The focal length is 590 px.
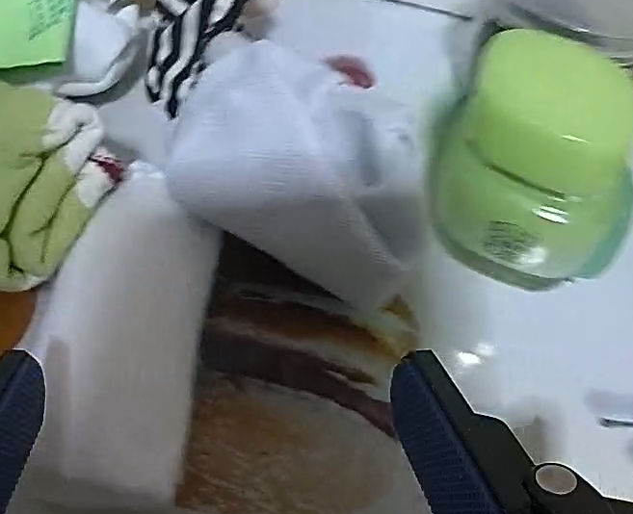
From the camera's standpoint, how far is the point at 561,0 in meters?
0.175

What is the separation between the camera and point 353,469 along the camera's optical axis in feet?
0.469

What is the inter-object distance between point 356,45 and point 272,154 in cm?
12.7

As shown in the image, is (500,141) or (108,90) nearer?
(500,141)

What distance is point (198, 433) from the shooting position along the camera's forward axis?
146mm

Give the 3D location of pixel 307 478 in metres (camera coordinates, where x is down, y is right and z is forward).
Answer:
(0.055, -0.001, 0.141)

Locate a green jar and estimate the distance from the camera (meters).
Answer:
(534, 150), 0.138 meters

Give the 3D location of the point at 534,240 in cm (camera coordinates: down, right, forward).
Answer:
(-0.4, 6.0, 15.5)

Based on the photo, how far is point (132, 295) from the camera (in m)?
0.147

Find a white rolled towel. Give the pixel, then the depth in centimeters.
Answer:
(129, 362), 13.8 centimeters

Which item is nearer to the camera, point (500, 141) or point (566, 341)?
point (500, 141)

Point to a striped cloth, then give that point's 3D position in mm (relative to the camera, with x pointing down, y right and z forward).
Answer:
(197, 7), at (-91, -41, 200)

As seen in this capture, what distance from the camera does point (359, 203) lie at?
146mm

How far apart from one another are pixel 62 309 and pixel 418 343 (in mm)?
98

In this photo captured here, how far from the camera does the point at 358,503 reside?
0.451 feet

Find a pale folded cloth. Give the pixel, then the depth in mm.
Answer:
(294, 168), 143 mm

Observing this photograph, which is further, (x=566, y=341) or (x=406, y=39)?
(x=406, y=39)

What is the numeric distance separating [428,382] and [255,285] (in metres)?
0.080

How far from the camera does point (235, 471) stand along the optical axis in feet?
0.463

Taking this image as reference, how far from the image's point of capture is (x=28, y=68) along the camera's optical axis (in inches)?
7.24

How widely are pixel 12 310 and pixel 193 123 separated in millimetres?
80

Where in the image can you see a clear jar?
[563,7]
